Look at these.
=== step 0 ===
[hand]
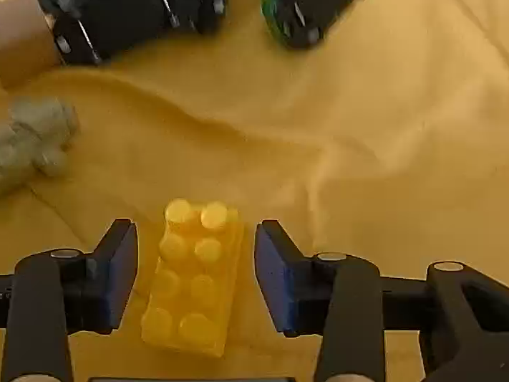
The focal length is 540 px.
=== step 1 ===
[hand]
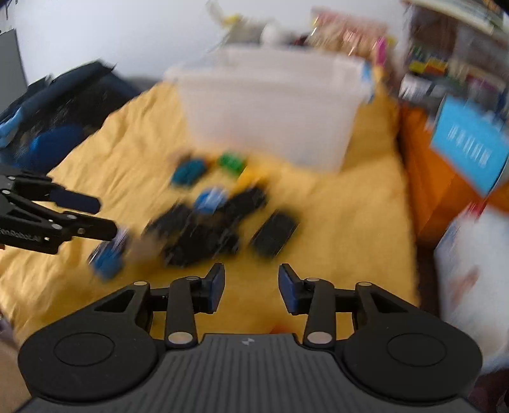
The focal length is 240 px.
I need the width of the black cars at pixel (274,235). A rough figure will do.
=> 3 cm.
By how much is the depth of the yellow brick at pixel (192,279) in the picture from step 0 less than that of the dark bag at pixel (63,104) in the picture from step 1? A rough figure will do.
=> 29 cm.
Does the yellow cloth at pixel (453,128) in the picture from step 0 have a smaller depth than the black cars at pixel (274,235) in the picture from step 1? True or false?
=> True.
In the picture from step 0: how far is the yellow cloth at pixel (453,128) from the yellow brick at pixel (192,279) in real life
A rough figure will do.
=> 12 cm.
